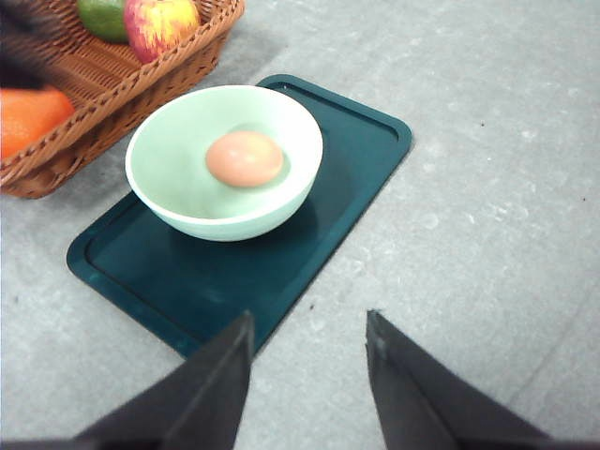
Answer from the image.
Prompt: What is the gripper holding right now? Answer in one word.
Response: Nothing

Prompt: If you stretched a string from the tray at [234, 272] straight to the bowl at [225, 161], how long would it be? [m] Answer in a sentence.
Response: A string stretched from the tray at [234, 272] to the bowl at [225, 161] would measure 0.084 m.

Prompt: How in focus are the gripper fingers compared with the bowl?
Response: Blurrier than the bowl

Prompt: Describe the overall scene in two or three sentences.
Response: A pale green bowl with a brown egg-shaped item inside sits on a dark teal tray, on a grey speckled surface. A brown woven basket at the upper left holds fruit, including a red and yellow one, a green one and an orange one. Two dark gripper fingers reach in from the bottom edge, and a blurry dark shape shows at the left.

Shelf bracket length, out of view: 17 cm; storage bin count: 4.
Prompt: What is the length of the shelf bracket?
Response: The shelf bracket is 17 cm long.

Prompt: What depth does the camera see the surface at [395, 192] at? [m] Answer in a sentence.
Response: From the viewpoint of this photo, the surface at [395, 192] is 0.351 m away.

